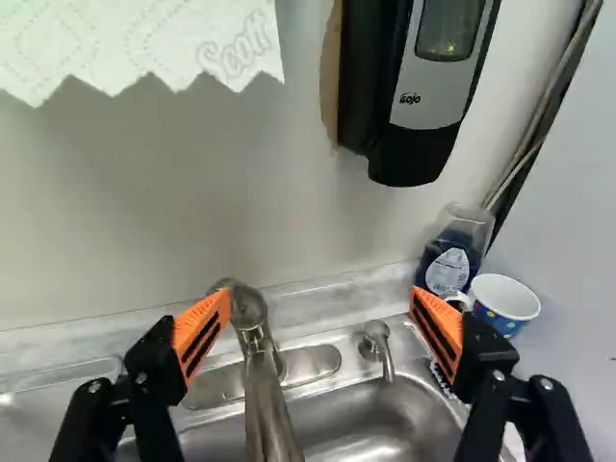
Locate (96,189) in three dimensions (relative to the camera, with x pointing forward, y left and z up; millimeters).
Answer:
(269, 263, 61)

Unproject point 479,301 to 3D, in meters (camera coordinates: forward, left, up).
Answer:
(0.336, -0.240, -0.091)

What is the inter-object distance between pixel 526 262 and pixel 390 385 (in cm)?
29.9

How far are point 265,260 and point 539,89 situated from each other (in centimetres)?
48.9

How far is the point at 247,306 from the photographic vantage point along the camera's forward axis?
27.9 centimetres

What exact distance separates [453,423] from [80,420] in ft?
1.445

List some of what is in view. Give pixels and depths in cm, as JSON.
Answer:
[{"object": "dark bottle", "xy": [452, 258], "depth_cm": 37.7}, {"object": "faucet", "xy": [255, 341], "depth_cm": 29.8}, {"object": "soap dispenser", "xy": [445, 78], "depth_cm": 19.9}, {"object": "blue dotted cup", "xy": [505, 303], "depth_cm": 34.1}]

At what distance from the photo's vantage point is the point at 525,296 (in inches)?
13.46

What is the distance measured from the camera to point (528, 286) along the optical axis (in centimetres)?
35.2

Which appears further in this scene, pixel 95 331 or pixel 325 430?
pixel 325 430

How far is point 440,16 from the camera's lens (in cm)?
17.2

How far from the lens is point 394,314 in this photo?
490 mm

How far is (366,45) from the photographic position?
205 millimetres

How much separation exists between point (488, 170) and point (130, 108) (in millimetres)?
513

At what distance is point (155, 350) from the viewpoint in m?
0.112

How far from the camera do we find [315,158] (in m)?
0.312

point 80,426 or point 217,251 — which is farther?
point 217,251

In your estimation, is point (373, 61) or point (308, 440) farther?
point (308, 440)
